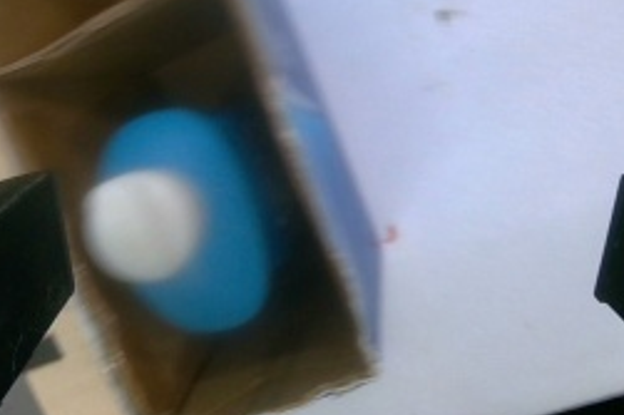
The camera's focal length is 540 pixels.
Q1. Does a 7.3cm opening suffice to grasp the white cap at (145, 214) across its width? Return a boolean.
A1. true

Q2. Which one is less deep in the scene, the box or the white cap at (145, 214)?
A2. the white cap

